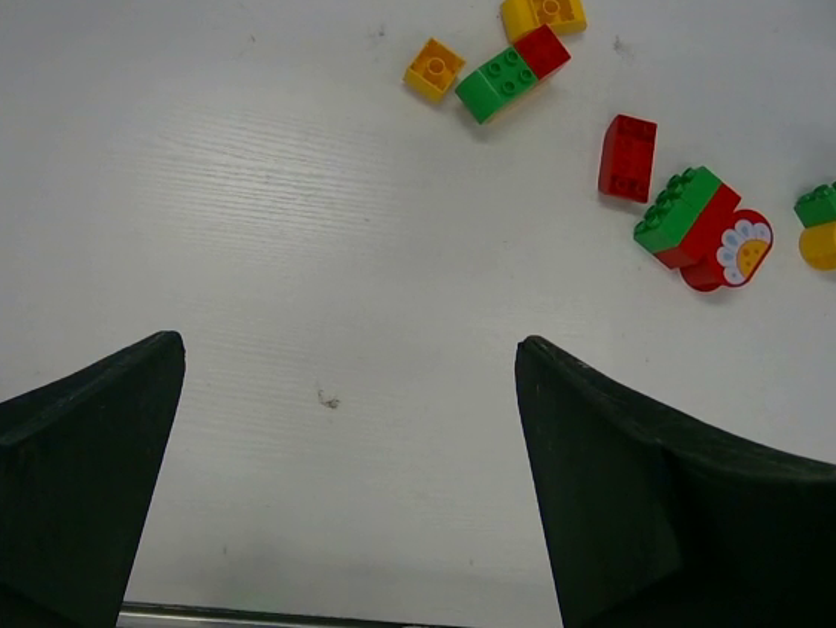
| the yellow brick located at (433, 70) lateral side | right |
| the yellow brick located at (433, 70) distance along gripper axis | 0.307 m |
